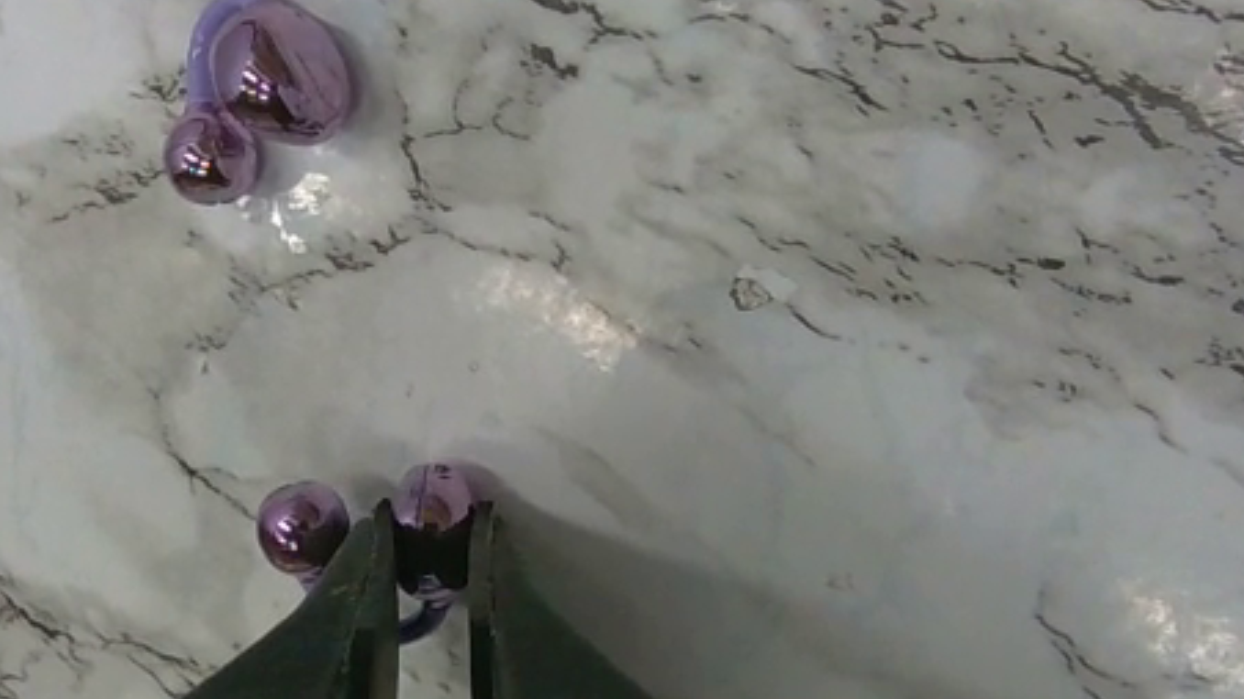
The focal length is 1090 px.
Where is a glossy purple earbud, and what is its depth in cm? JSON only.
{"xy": [265, 70], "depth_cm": 13.2}
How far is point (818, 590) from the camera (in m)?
0.14
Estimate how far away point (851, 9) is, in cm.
11.8
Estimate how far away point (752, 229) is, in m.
0.13
